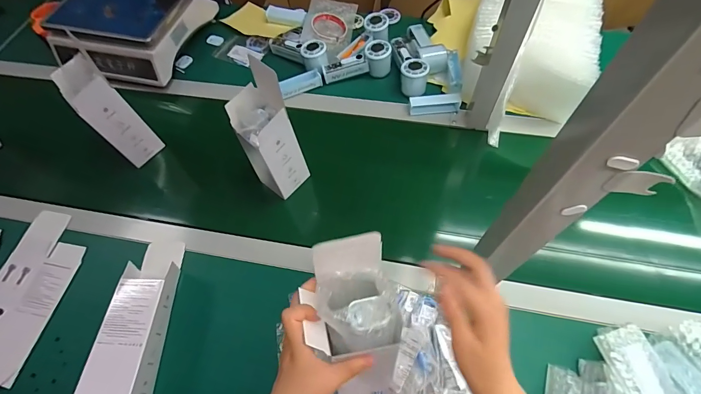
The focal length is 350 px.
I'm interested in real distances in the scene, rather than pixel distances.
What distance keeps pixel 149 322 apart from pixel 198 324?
0.088 metres

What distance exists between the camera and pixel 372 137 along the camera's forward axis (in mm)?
821

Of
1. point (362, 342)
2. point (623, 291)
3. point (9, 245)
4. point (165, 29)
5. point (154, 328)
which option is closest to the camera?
point (362, 342)

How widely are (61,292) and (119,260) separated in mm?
103

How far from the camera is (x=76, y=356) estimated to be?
21.38 inches

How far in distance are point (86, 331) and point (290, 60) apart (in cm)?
65.7

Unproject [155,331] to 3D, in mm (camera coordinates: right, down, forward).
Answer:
(-278, 192, 499)

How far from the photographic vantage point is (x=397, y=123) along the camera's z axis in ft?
2.661

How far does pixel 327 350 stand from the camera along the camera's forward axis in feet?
1.122

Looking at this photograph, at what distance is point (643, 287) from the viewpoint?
1.774 ft

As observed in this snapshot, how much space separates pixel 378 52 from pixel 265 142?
36.6 centimetres

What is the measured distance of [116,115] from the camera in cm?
61.2

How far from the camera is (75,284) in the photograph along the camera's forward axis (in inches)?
23.33

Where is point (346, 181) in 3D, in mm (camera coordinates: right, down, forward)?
(-9, -37, 862)

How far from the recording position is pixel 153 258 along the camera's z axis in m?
0.620

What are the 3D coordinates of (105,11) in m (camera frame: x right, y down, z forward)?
(-0.532, -0.403, 0.759)

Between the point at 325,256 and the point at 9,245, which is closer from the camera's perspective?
the point at 325,256

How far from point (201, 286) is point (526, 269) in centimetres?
57.0

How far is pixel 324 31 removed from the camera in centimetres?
82.1

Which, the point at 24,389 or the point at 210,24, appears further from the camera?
the point at 210,24

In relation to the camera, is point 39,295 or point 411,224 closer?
point 39,295

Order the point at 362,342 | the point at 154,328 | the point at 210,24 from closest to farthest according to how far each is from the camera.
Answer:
the point at 362,342, the point at 154,328, the point at 210,24

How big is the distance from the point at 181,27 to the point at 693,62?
35.07 inches
